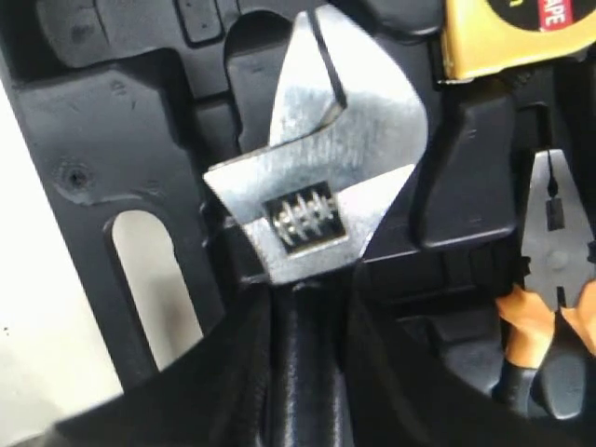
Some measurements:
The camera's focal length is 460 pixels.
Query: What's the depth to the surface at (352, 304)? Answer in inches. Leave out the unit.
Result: 4.2
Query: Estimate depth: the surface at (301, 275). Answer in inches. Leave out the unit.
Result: 4.5
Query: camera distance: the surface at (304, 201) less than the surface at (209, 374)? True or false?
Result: false
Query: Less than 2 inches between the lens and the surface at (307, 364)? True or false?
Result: false
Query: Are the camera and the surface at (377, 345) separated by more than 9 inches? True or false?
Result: false
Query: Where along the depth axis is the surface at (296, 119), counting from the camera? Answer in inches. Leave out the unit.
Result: 4.3
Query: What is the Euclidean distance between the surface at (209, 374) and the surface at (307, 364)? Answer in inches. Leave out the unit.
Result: 1.5
